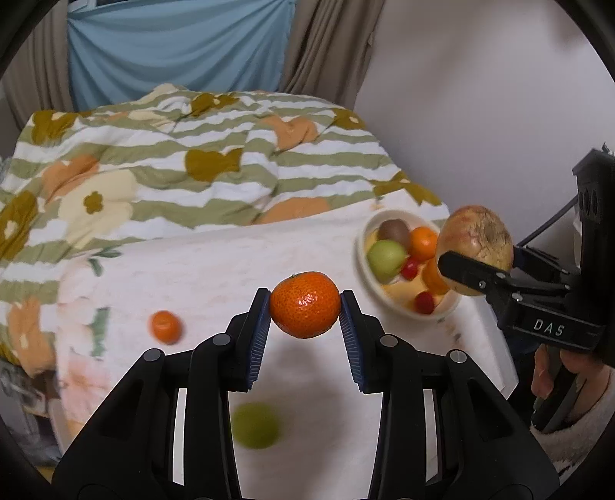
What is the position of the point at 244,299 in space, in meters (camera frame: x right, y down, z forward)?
(-0.075, 0.077, 0.275)

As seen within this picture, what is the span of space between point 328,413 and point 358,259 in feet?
0.727

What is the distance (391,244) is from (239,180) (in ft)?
1.357

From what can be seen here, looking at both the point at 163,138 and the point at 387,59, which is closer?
the point at 163,138

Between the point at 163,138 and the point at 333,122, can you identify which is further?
the point at 333,122

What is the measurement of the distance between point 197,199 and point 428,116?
0.944 metres

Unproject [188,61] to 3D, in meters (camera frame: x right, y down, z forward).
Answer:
(-0.652, -0.962, 0.919)

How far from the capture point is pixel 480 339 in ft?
0.972

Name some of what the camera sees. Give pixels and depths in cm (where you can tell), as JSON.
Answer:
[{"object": "green fruit", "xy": [256, 425], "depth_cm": 15.6}, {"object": "small orange mandarin", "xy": [305, 304], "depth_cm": 10.2}, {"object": "cream bowl", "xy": [398, 296]}, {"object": "fuzzy sleeve", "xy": [582, 437]}, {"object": "white tablecloth", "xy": [215, 269], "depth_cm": 28.8}]

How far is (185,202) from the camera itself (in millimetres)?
561

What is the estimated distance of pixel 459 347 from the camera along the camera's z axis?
0.953ft

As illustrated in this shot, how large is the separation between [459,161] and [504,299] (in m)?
0.878

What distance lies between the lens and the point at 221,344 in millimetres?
71

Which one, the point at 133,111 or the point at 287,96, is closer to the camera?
the point at 133,111

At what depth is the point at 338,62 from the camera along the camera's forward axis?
3.619ft

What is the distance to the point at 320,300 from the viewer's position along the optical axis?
0.104 metres

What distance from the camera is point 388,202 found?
17.50 inches

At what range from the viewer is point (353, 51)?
3.394 feet
